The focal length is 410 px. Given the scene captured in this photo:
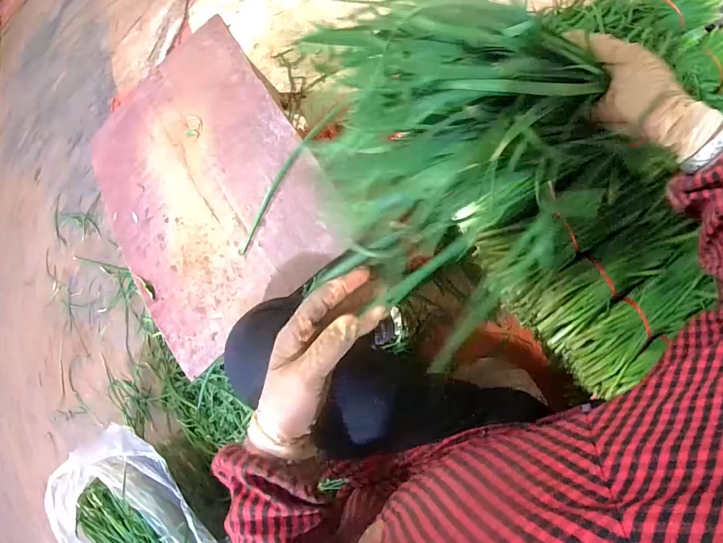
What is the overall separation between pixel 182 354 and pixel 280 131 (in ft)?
1.088

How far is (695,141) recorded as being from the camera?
0.705 ft

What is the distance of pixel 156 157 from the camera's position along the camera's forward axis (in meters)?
0.558

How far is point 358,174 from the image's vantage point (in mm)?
326

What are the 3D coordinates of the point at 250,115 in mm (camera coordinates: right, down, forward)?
(-160, -208, 521)

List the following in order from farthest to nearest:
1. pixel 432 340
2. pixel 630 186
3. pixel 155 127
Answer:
pixel 432 340
pixel 155 127
pixel 630 186

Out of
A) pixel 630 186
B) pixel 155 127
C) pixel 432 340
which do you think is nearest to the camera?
pixel 630 186

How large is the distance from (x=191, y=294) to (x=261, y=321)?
18.4 cm

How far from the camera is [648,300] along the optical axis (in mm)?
469

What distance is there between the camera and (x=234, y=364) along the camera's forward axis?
414mm

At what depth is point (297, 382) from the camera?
0.989 ft

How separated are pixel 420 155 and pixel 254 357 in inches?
10.20

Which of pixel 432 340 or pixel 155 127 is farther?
pixel 432 340

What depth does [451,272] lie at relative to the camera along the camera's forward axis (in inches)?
30.88

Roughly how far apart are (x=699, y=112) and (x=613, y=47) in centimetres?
9.0

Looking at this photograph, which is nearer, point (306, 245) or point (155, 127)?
point (306, 245)

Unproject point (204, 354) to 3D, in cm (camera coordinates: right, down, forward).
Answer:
(-22.5, 11.1, 54.1)

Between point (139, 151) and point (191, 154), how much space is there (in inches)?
4.52

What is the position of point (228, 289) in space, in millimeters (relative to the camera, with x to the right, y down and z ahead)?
(-178, 23, 526)

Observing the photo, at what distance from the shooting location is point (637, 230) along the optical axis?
0.476m

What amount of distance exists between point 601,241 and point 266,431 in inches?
18.95

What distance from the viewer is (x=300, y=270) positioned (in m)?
0.510
